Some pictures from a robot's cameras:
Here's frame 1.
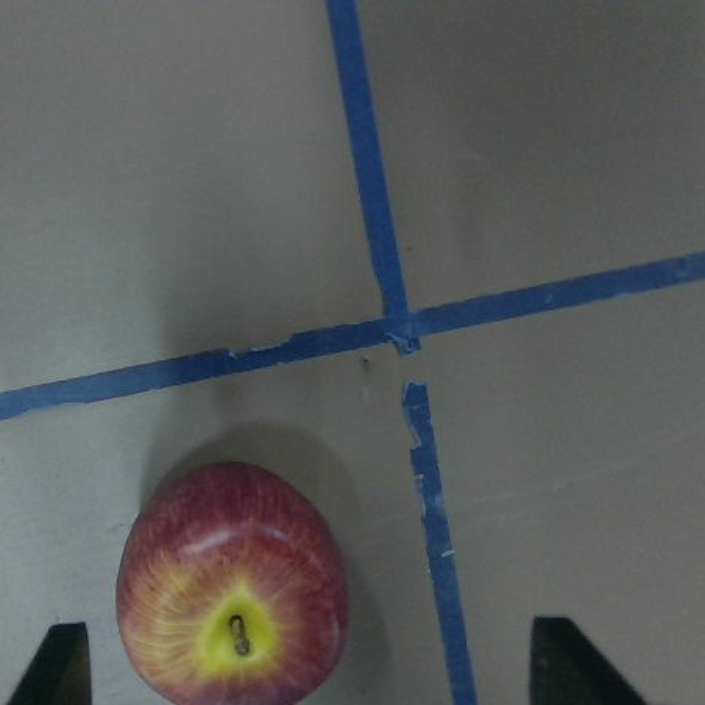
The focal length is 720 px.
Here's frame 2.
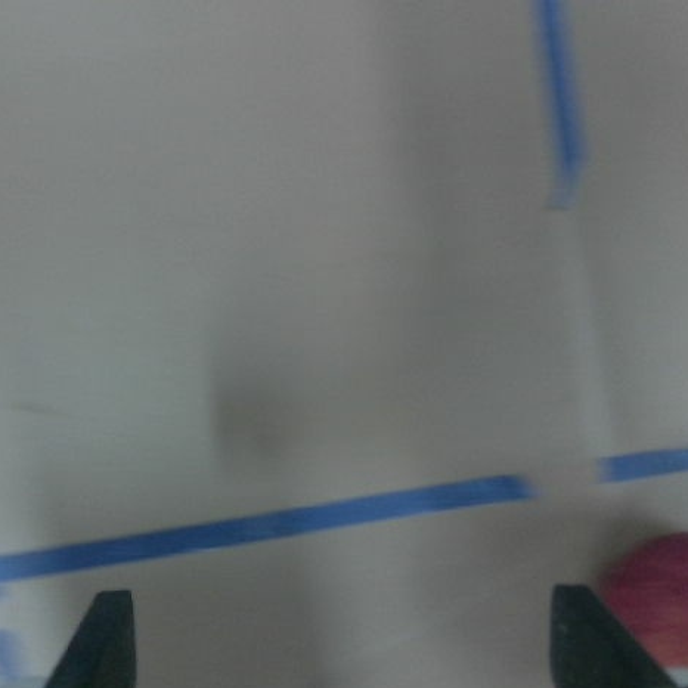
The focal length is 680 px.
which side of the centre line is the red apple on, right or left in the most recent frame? right
